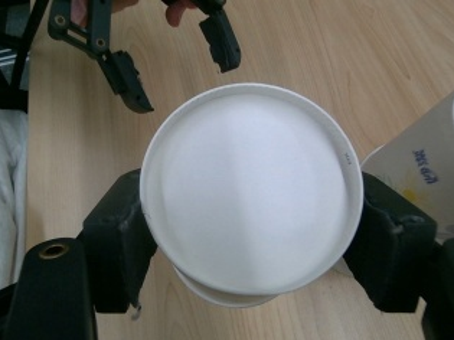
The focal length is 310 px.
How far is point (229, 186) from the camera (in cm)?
7.5
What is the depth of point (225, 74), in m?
0.348
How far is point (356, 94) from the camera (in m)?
0.328
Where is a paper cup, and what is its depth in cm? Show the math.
Location: (251, 183)
Edge pixels: (155, 238), (348, 142)
Size in the image = √((348 - 155)² + (238 - 142)²) = 216 px
Physical size ≈ 5.0 cm
Distance = focal length × physical size / size in the image = 310 × 5.0 / 216 = 7.2 cm
